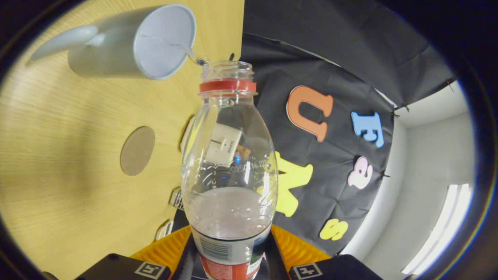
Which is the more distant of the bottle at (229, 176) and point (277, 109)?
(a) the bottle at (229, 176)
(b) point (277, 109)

b

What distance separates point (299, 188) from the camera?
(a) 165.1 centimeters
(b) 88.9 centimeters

b

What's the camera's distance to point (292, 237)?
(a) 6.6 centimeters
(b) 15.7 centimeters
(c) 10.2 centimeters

c

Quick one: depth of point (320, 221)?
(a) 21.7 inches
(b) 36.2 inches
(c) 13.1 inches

b

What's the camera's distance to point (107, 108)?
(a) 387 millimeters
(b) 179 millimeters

b

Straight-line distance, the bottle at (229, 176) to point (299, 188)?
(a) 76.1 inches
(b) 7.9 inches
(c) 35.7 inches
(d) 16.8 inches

c

